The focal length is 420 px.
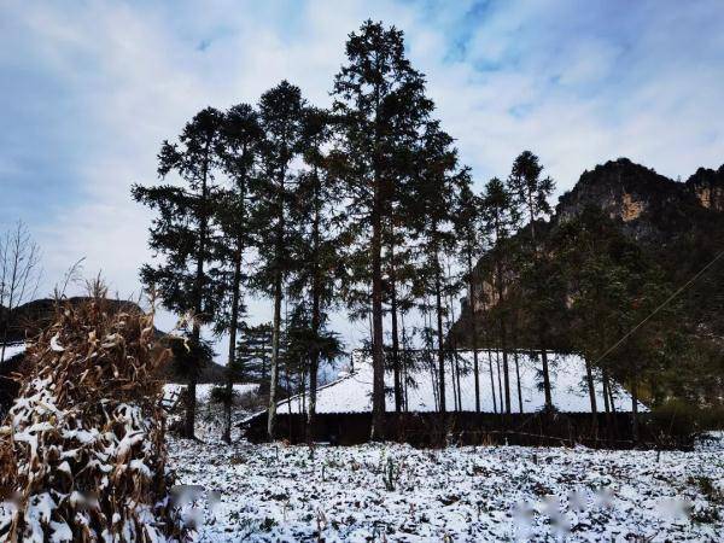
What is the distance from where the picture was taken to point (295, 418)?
2523 cm

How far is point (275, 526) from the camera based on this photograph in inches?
209

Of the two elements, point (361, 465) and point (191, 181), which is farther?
point (191, 181)

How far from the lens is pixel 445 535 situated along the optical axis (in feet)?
15.7

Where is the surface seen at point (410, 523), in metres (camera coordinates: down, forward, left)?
(3.26, 5.46, -0.63)

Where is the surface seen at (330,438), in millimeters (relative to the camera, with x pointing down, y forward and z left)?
(10056, 25344, 1924)

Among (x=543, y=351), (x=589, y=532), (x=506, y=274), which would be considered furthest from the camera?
(x=506, y=274)

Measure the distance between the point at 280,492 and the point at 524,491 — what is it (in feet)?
13.9

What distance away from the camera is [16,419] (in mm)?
2441

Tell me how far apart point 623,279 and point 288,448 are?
64.8 feet

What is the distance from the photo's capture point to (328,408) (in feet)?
80.9

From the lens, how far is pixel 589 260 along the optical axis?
21625 millimetres

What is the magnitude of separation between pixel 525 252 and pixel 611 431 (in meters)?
10.5

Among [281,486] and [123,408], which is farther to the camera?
[281,486]

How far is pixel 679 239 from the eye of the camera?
5900 cm

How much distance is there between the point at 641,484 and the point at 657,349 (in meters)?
15.1

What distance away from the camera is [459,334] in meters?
23.3

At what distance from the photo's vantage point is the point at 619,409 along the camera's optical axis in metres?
26.2

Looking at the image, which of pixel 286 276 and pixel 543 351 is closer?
pixel 286 276

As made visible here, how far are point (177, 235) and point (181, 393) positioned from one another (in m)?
16.8

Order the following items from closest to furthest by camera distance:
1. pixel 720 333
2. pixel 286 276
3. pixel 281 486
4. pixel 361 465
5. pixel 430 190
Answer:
pixel 281 486 < pixel 361 465 < pixel 430 190 < pixel 286 276 < pixel 720 333

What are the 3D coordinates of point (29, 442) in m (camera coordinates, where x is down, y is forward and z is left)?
(0.94, 2.32, 1.83)

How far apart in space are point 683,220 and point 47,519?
300 ft
